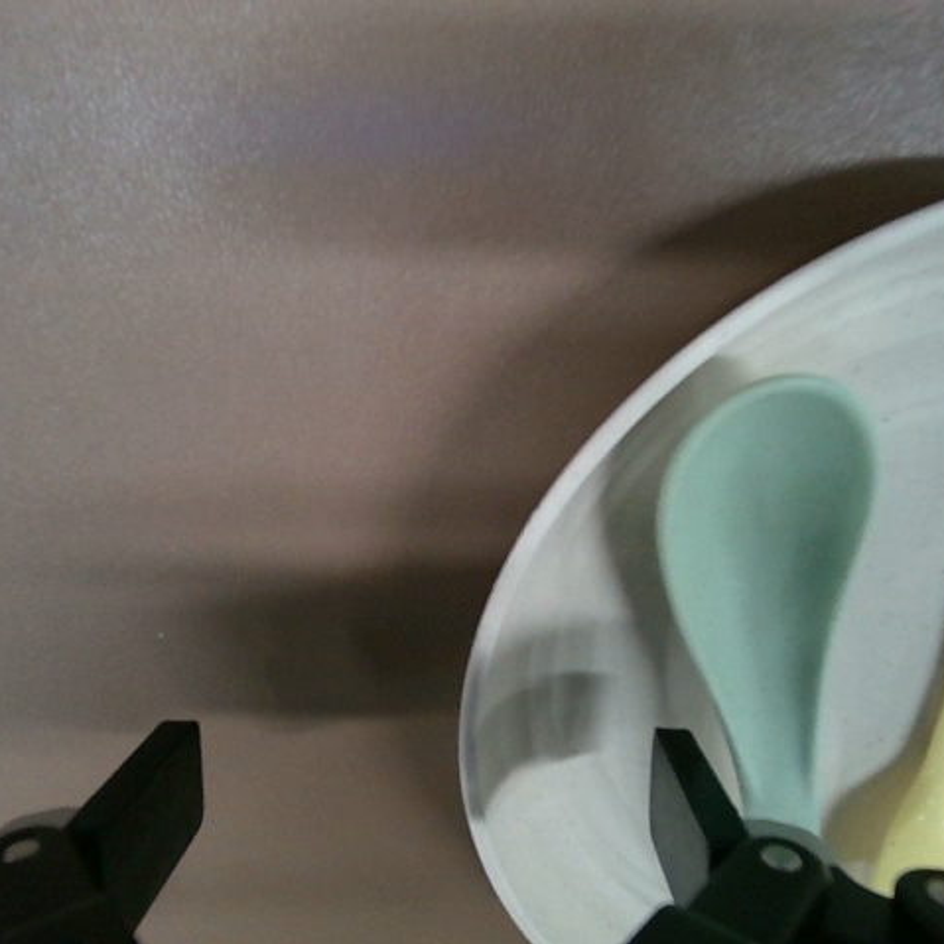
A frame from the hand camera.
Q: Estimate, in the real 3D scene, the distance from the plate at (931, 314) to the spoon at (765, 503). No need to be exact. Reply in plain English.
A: They're about 4 cm apart.
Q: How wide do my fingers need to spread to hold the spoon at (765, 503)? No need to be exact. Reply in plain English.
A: Best guess: 3 cm.
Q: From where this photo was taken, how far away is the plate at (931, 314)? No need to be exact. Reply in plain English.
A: Looks like 13 cm.
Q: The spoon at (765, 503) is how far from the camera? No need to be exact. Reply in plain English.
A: 14 cm.
